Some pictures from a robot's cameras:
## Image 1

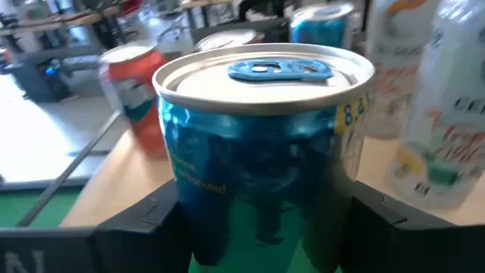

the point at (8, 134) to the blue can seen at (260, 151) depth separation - 2560 millimeters
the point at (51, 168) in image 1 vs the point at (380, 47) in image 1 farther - the point at (51, 168) in image 1
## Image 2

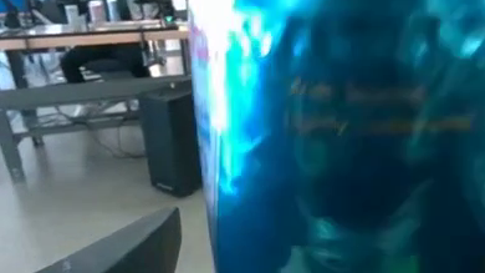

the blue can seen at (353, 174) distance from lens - 54 millimeters
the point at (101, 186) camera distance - 2537 millimeters
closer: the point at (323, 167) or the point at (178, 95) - the point at (323, 167)
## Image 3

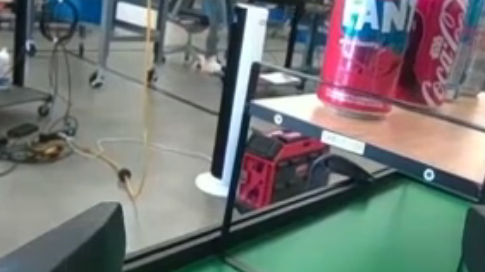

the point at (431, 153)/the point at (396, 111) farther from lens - the point at (396, 111)
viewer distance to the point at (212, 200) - 2449 millimeters
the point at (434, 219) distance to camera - 657 millimeters
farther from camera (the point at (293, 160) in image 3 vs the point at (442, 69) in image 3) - the point at (293, 160) in image 3
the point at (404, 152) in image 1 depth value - 201 millimeters
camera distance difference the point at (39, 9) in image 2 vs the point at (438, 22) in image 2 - 3162 millimeters
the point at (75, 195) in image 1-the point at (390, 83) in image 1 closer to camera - the point at (390, 83) in image 1
